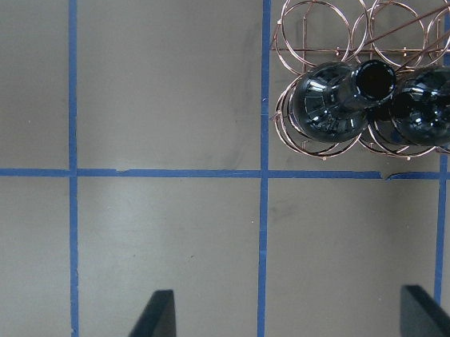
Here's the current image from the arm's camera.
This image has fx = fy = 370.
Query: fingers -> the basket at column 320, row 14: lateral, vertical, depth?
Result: right by 6.7 cm / up by 21.4 cm / forward by 33.4 cm
